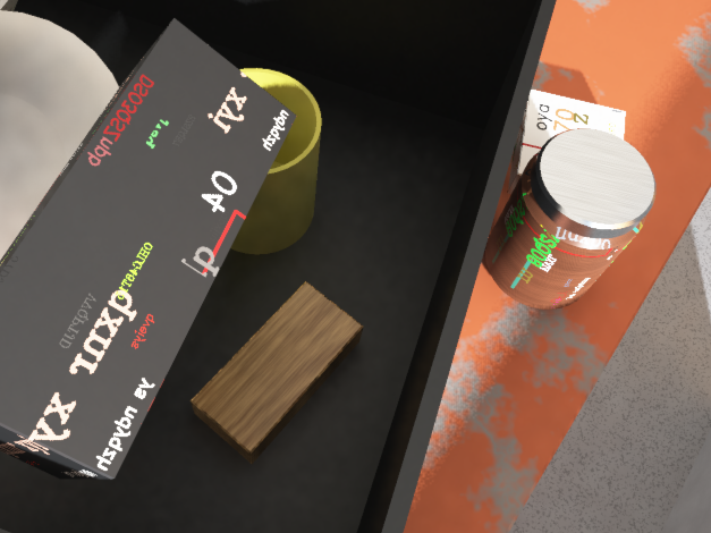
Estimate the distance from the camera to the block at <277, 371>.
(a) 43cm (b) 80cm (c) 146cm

a

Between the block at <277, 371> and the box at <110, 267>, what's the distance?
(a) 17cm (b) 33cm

a

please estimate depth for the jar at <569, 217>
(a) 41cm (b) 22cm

a

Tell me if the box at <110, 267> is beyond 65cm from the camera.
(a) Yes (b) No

b

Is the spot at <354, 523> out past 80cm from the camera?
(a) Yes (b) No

b

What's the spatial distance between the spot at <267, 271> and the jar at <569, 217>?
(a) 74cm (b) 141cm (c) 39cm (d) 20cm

d

